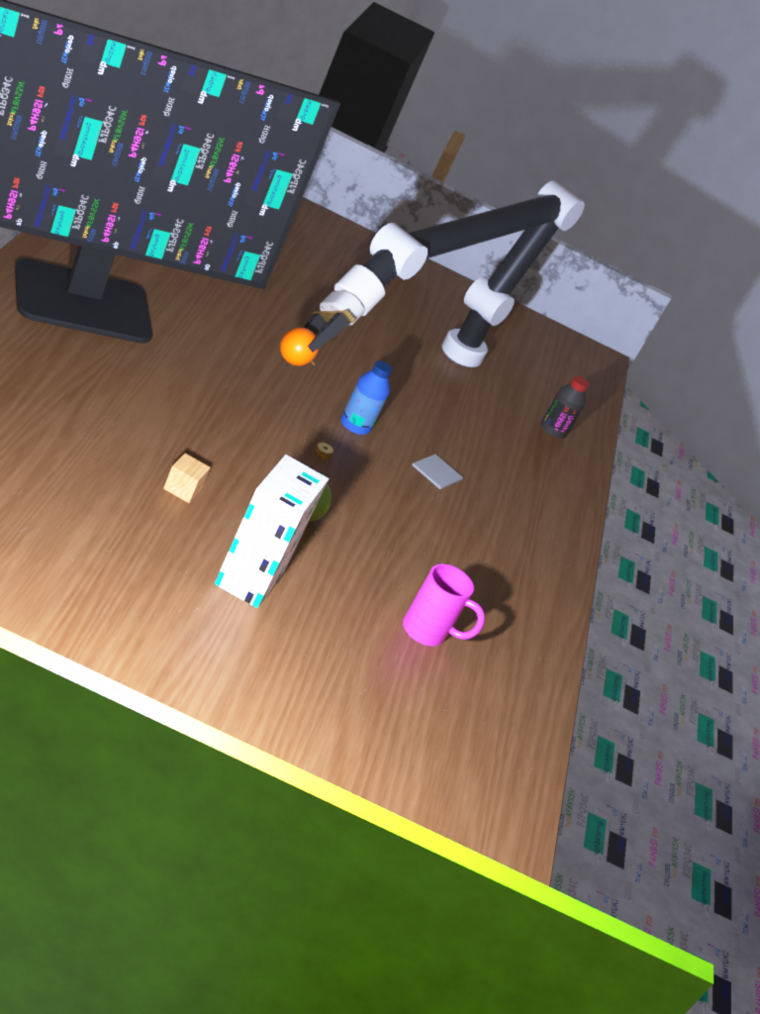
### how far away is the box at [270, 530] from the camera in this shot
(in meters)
1.83m

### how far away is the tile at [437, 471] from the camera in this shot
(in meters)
2.33m

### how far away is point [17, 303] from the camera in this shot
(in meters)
2.21m

